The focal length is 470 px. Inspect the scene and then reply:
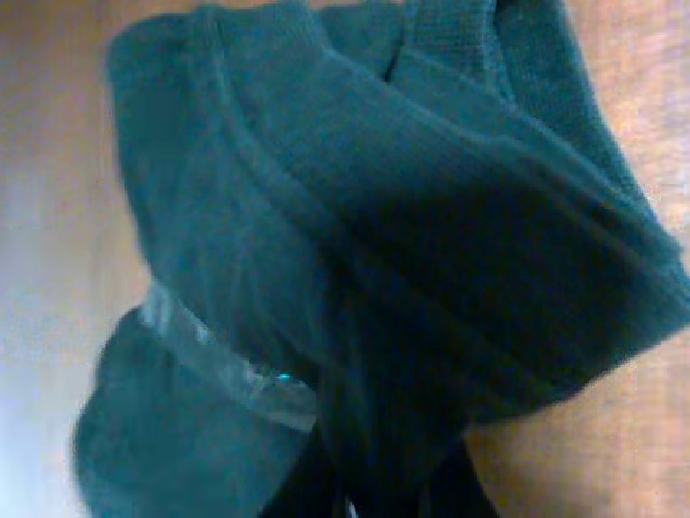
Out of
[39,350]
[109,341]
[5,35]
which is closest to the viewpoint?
[109,341]

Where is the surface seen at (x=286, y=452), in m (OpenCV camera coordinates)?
(-0.016, 0.052, 0.126)

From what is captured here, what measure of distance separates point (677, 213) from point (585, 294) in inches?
0.79

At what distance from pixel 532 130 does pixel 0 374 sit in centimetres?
36.7

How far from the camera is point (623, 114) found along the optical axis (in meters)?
0.081

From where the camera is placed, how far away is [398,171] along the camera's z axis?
0.305 feet

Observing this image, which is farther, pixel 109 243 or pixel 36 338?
pixel 36 338

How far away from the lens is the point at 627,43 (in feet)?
0.264

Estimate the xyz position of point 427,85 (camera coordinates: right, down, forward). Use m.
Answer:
(0.017, -0.036, 0.096)

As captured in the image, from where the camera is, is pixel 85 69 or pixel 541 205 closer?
pixel 541 205

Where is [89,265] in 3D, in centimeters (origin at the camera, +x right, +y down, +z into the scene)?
(-12.0, 0.3, 22.3)

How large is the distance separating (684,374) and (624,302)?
15 mm

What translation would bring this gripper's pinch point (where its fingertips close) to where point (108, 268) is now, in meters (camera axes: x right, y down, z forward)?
(-0.108, -0.030, 0.115)

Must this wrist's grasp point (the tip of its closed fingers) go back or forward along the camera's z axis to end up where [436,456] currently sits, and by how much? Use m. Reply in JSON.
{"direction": "back", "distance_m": 0.025}

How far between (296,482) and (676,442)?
0.212 ft

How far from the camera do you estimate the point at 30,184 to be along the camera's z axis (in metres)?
0.270

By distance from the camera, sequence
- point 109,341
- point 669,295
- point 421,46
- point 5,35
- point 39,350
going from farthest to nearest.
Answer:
point 5,35 → point 39,350 → point 109,341 → point 421,46 → point 669,295

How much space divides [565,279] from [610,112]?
0.031m

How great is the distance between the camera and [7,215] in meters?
0.298

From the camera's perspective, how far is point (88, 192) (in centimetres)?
22.1

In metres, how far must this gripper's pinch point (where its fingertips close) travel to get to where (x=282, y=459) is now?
0.043

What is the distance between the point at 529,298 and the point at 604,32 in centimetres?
5.0

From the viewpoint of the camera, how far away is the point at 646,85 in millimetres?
79

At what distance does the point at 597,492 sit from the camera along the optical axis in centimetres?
8.6

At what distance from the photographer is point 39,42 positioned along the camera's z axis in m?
0.256

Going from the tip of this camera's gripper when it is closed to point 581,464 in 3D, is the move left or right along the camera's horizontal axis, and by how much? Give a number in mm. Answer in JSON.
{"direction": "right", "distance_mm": 43}
